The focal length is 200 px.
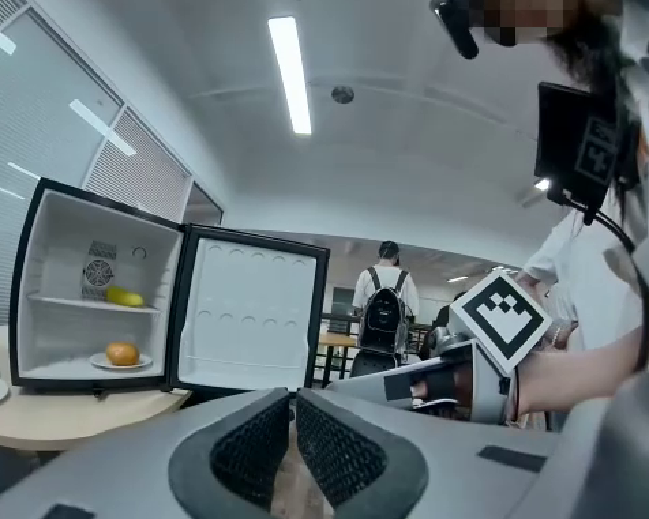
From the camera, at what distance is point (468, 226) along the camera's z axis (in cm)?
281.7

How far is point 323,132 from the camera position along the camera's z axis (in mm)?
2829

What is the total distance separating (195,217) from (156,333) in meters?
2.54

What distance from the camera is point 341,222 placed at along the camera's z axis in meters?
2.88

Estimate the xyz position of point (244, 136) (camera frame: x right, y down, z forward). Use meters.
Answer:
(-1.156, -1.925, 2.819)

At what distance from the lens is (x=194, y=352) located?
1.429ft

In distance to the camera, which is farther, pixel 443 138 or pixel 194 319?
pixel 443 138

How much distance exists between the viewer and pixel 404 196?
115.80 inches

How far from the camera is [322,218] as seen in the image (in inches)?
114.31

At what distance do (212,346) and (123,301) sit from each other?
0.978ft

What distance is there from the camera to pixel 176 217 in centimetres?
187.6

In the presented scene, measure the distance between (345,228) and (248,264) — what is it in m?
2.42

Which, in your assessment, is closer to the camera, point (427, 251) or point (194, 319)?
point (194, 319)

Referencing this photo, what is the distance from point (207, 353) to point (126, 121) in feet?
6.52

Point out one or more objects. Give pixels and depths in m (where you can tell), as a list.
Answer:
- small black fridge (100, 292): 0.402 m
- orange (124, 354): 0.342 m
- backpack (387, 307)
- yellow fruit (127, 297): 0.415 m

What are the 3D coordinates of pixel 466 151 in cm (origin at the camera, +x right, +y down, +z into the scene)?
(220.2, -167.0, 278.5)

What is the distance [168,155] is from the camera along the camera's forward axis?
1643 mm

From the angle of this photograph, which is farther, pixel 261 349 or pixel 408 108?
pixel 408 108
